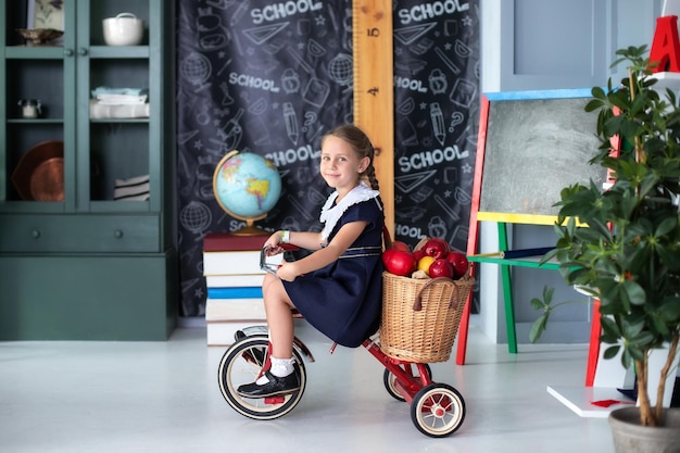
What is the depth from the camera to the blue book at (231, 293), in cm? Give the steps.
Edge pixels: (207, 293), (262, 292)
Physical size across the view ≈ 30.2 cm
Size in the image = √((262 − 207)² + (293 − 292)²) = 55 px
Focal length ≈ 920 px
Depth = focal length × physical size ÷ size in the image = 920 × 30.2 ÷ 55 = 505.2 cm
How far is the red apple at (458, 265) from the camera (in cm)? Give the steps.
Edge pixels: (452, 250), (461, 277)
Physical size across the view ≈ 10.6 cm
Size in the image = √((461 − 452)² + (277 − 250)²) = 28 px
Depth = focal length × physical size ÷ size in the image = 920 × 10.6 ÷ 28 = 348.3 cm
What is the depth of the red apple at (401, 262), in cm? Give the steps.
Edge pixels: (382, 262), (416, 262)
Physical size across the view ≈ 12.3 cm
Size in the image = 416 − 382 = 34 px
Depth = focal length × physical size ÷ size in the image = 920 × 12.3 ÷ 34 = 332.8 cm
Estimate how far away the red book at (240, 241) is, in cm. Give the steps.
Edge pixels: (202, 241), (267, 240)
Physical size across the view ≈ 35.2 cm
Size in the image = √((267 − 202)² + (241 − 240)²) = 65 px
Depth = focal length × physical size ÷ size in the image = 920 × 35.2 ÷ 65 = 498.2 cm
